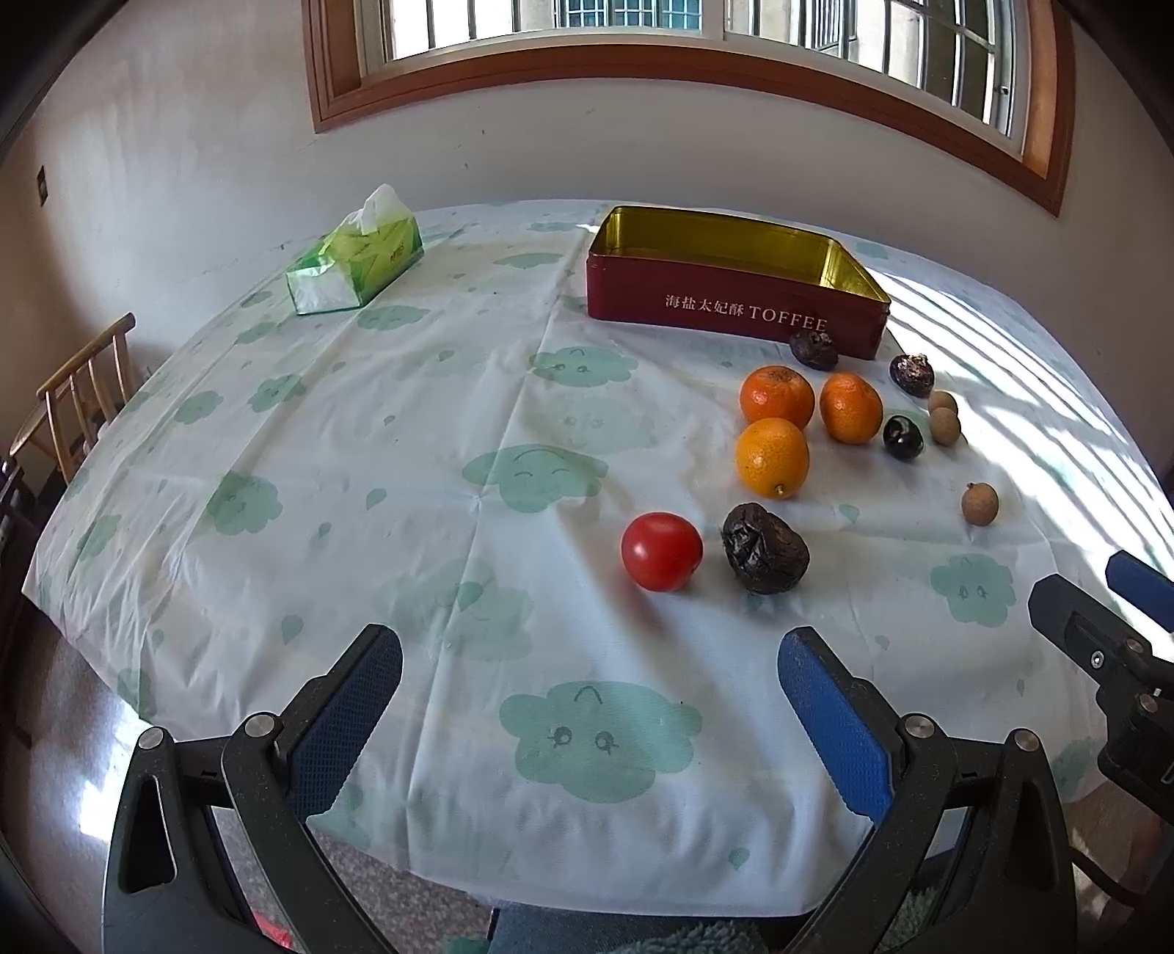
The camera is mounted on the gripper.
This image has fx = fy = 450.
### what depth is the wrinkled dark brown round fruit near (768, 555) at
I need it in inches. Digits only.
6.0

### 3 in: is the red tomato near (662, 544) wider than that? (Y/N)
N.

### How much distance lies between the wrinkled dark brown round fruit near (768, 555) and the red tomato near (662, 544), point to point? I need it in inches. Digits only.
1.6

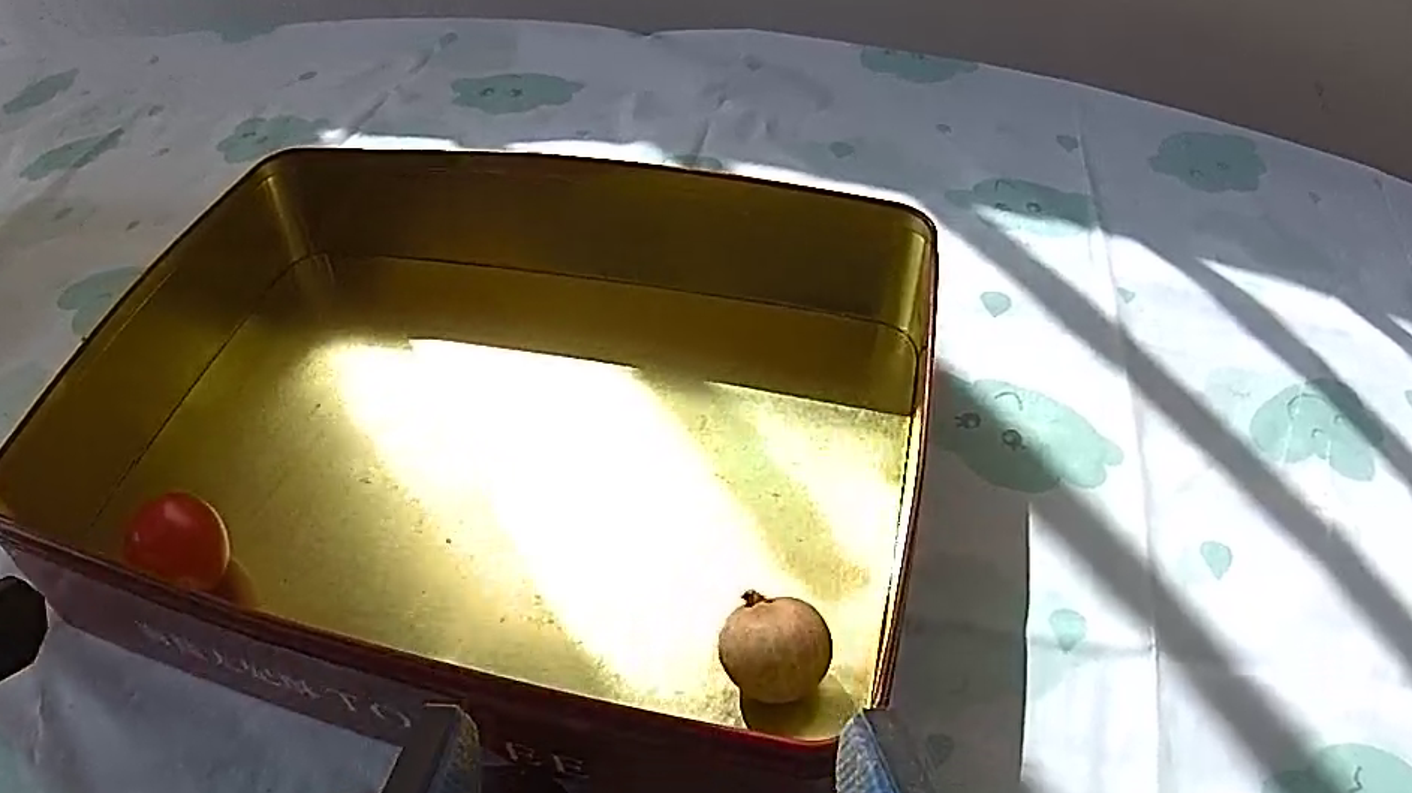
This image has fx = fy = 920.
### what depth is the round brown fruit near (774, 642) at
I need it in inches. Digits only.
7.8

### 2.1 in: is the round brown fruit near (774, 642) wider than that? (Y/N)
N.

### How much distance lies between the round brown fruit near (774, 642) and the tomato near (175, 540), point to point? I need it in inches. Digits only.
6.1

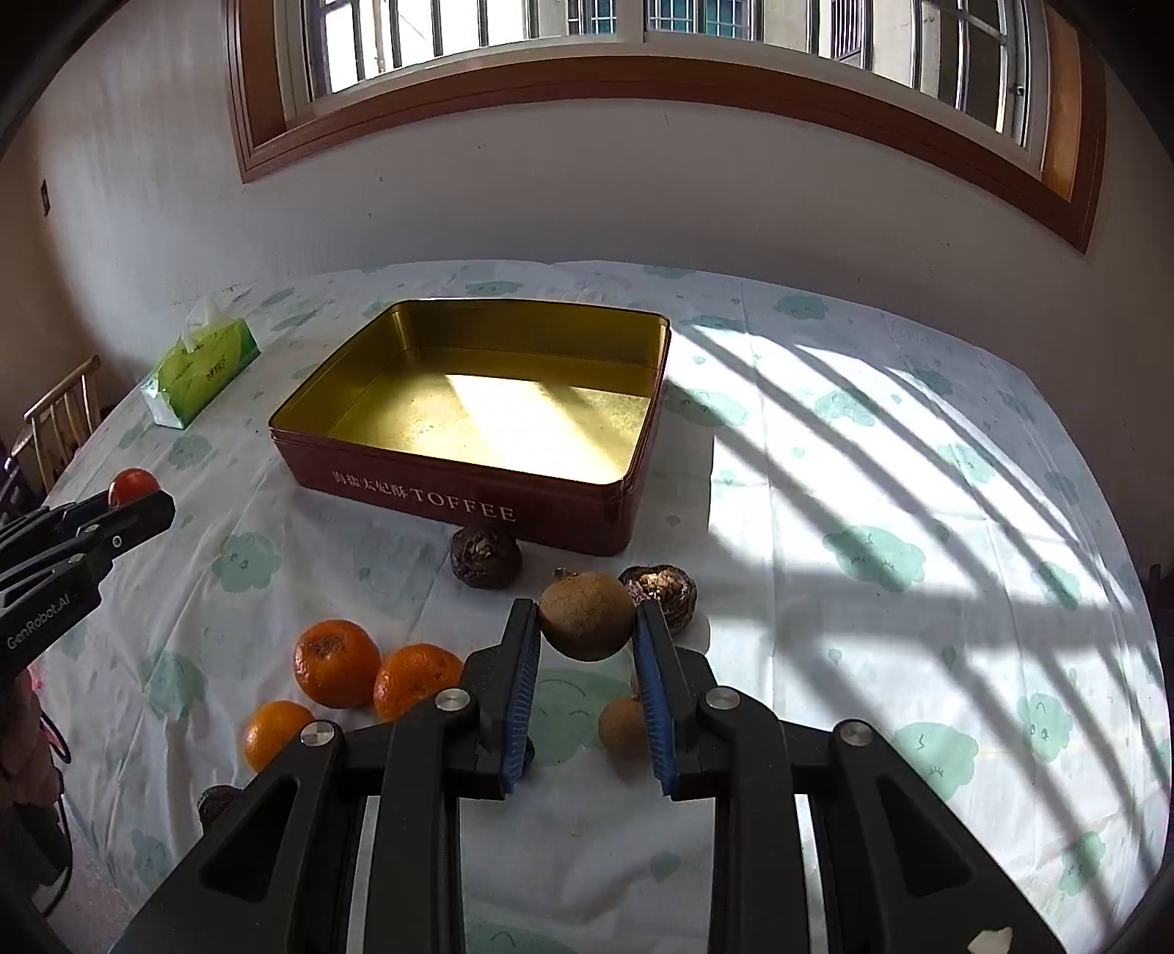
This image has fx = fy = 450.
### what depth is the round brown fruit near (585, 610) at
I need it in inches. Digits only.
4.3

